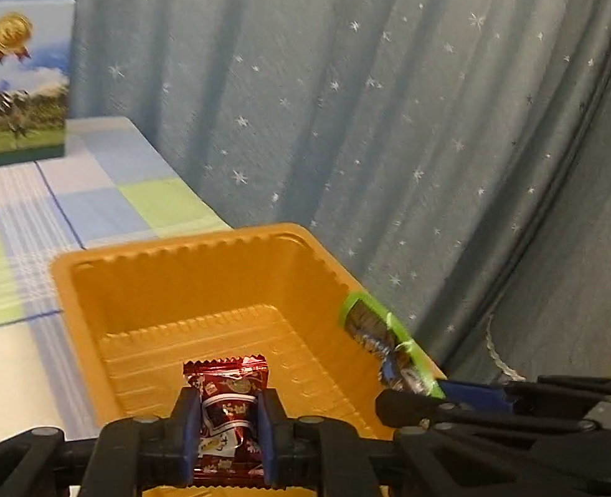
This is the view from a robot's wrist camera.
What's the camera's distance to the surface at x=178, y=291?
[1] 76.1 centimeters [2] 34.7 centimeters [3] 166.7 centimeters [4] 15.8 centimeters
[2] 34.7 centimeters

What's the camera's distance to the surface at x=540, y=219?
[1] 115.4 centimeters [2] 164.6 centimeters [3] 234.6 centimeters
[1] 115.4 centimeters

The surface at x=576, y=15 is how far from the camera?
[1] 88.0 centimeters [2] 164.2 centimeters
[1] 88.0 centimeters

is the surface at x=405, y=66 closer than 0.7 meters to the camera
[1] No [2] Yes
[1] No

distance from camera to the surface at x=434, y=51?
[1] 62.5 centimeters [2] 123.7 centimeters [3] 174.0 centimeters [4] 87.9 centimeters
[4] 87.9 centimeters

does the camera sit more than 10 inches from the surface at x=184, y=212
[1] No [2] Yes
[2] Yes

